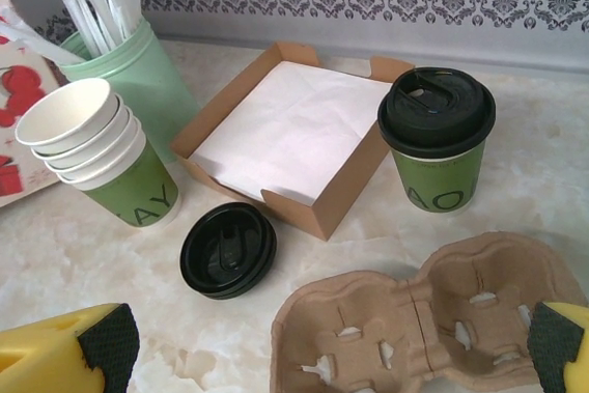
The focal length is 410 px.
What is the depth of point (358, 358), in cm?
31.5
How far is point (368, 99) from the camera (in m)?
0.468
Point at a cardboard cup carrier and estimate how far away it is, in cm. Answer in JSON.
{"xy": [360, 337], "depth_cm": 32.3}
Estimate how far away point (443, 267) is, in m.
0.307
